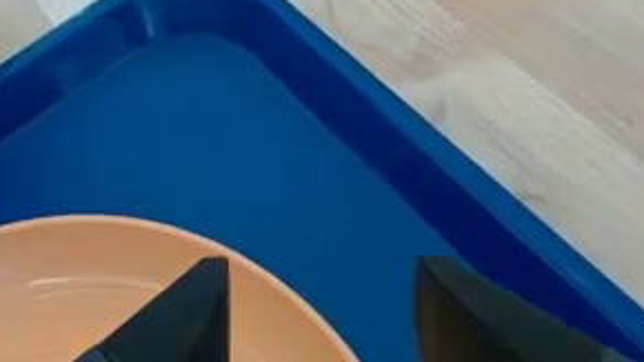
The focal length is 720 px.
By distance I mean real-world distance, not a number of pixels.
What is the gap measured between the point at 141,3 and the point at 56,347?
6.24 inches

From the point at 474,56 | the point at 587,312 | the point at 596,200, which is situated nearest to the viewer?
the point at 587,312

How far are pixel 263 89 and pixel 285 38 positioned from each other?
0.02 m

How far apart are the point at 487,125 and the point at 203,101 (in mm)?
117

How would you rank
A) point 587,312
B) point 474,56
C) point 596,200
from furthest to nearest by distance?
point 474,56 → point 596,200 → point 587,312

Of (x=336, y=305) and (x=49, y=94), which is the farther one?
(x=49, y=94)

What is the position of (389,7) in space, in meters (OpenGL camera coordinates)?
(0.029, 0.076, -0.316)

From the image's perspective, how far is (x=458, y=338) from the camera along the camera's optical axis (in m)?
0.09

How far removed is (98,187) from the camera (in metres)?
0.29

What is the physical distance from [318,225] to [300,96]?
5.9cm

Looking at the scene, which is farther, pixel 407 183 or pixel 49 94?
pixel 49 94

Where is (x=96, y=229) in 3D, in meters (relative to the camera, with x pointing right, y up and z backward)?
(-0.075, -0.016, -0.231)

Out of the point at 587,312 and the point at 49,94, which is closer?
the point at 587,312

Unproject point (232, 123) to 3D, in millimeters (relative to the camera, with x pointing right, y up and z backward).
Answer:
(-38, 24, -297)

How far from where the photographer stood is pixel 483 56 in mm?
296

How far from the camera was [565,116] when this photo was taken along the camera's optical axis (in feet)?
0.91

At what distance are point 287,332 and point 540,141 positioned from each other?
0.407ft

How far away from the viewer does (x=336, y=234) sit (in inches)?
10.44

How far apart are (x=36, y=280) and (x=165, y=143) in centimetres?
8.2

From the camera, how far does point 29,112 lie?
30.9cm

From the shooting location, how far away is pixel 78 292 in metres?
0.24

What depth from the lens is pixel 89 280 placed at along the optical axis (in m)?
0.24

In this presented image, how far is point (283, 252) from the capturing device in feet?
0.87
